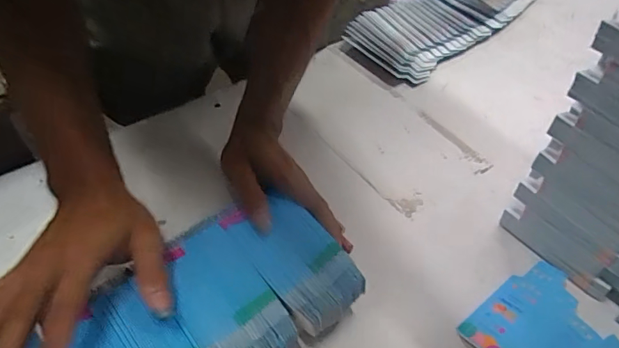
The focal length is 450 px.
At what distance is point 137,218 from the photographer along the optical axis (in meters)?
0.383

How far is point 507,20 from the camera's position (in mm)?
772

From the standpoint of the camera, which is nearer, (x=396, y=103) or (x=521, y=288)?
(x=521, y=288)

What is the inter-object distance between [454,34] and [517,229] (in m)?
0.382

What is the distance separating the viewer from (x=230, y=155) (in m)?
0.467

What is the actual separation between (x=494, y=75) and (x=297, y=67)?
0.370 m

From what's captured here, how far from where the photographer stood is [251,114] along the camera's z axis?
1.577ft

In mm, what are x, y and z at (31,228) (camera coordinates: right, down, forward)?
(-286, 58, 505)

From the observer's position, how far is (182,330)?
357 millimetres

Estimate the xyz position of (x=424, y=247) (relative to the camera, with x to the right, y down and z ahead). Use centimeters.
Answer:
(12.8, 8.1, 48.0)

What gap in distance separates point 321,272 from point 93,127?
230 mm

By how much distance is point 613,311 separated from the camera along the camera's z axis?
16.37 inches

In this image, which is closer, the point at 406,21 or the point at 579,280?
the point at 579,280

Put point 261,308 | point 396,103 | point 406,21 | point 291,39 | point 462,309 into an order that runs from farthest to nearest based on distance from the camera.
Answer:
point 406,21 → point 396,103 → point 291,39 → point 462,309 → point 261,308

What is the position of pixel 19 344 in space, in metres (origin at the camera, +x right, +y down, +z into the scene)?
(-0.187, 0.112, 0.313)

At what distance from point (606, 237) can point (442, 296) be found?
6.44 inches

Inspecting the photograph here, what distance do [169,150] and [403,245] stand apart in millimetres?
325

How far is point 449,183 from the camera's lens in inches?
21.19

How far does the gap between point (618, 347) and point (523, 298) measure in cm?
9.6

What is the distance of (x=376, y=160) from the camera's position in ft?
1.861

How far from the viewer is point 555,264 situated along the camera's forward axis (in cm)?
43.8

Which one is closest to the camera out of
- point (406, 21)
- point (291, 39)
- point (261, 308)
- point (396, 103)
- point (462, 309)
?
point (261, 308)
